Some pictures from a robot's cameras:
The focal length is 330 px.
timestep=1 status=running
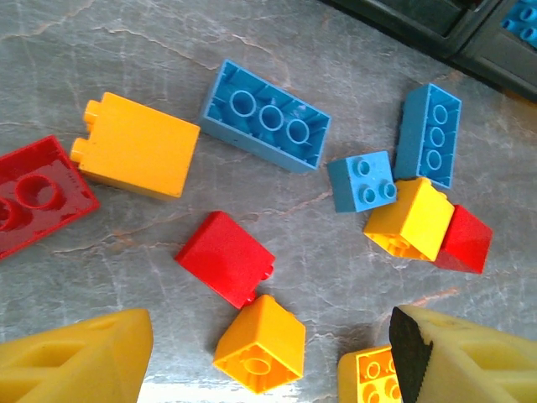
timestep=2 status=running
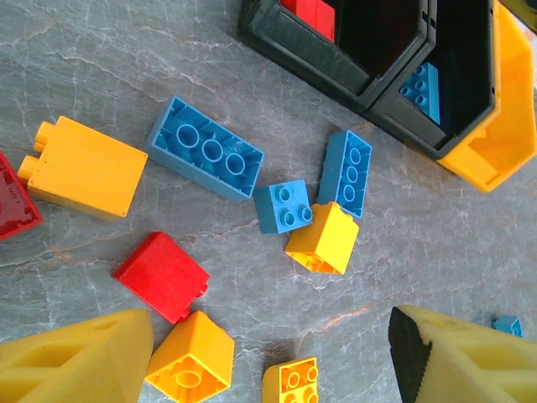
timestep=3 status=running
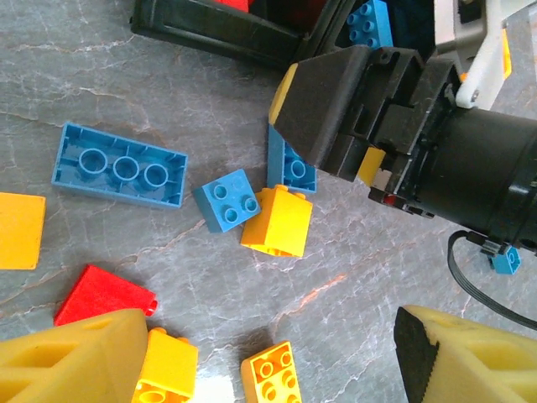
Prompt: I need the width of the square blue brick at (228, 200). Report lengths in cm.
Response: 3.5 cm

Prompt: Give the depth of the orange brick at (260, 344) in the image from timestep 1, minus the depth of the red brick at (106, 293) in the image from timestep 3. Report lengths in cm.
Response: -2.3 cm

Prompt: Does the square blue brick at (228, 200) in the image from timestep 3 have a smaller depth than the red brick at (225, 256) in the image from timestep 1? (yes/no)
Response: no

